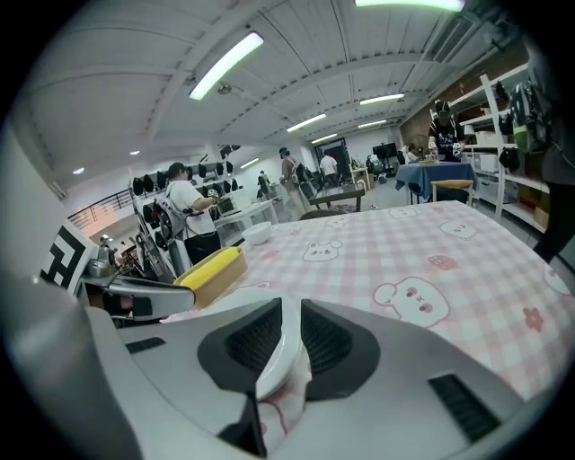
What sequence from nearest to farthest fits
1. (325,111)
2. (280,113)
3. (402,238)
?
(402,238) < (280,113) < (325,111)

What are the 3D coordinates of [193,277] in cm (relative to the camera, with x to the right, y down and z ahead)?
(-20.2, 9.1, 24.7)

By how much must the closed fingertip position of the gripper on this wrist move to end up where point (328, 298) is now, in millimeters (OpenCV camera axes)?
(60, 34, 64)

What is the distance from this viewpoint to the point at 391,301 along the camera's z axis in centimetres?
13.1

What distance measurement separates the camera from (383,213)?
1.162 feet

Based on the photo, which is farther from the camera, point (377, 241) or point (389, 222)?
point (389, 222)

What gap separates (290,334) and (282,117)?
497.2cm

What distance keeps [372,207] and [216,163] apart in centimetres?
345.3

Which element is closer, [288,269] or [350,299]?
[350,299]

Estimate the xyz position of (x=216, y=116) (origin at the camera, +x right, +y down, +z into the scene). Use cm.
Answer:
(-168.9, -273.3, 233.4)

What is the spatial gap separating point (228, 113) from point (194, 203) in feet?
9.68

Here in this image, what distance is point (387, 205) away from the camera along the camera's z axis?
2.56m

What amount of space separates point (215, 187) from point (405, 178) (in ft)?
10.82

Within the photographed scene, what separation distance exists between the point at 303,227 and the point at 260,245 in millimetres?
152

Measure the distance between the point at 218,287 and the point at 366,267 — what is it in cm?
27.2

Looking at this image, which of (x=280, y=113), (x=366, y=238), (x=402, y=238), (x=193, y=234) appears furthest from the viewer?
(x=280, y=113)

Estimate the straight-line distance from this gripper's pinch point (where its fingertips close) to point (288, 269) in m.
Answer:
0.16

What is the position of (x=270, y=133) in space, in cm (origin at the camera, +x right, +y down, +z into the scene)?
(-69.1, -381.7, 442.9)

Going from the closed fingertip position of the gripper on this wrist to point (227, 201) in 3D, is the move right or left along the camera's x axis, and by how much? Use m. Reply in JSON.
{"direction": "left", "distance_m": 0.814}

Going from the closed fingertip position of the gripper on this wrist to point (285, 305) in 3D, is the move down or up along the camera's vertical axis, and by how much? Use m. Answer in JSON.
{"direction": "down", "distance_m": 0.045}

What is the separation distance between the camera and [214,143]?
3.00 metres

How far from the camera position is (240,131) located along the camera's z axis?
3498 mm

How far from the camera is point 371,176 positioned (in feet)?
14.48

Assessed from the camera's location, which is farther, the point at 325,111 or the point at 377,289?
the point at 325,111

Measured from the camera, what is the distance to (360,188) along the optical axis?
1394 mm

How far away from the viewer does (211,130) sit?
2.84 metres

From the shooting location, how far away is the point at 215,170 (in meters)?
2.68
